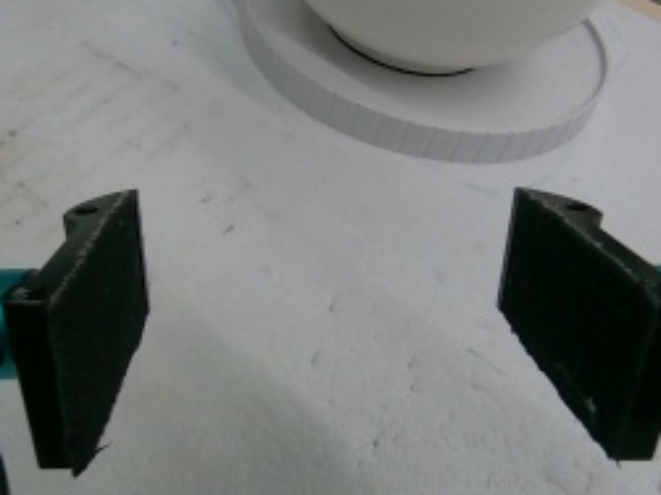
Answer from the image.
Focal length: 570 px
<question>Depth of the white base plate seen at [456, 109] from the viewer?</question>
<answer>about 22.7 cm</answer>
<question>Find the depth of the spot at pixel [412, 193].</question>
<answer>about 21.2 cm</answer>
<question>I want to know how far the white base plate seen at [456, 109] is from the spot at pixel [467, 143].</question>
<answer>about 1.5 cm</answer>
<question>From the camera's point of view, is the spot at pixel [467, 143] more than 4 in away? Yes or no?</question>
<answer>yes</answer>
